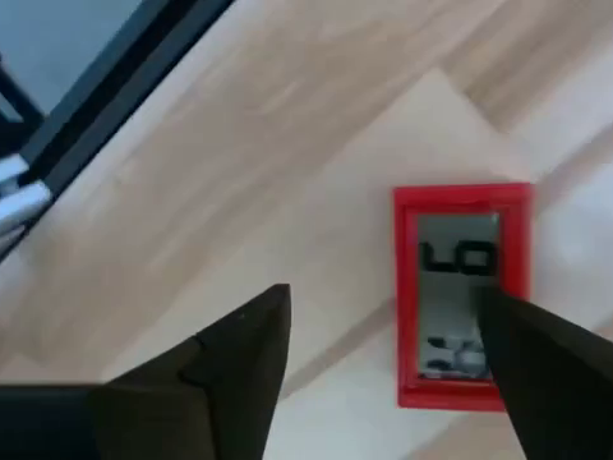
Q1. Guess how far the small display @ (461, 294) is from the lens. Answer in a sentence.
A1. The range from the camera to the small display @ (461, 294) is 0.111 m.

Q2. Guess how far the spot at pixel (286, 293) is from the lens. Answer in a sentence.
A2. The range from the camera to the spot at pixel (286, 293) is 0.103 m.

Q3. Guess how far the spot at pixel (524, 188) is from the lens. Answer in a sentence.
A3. The range from the camera to the spot at pixel (524, 188) is 0.107 m.

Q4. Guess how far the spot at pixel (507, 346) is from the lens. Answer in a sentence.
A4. The range from the camera to the spot at pixel (507, 346) is 0.086 m.

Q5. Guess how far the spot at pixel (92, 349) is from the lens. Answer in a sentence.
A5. The range from the camera to the spot at pixel (92, 349) is 0.156 m.

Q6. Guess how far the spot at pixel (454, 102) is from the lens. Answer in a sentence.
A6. The range from the camera to the spot at pixel (454, 102) is 0.113 m.

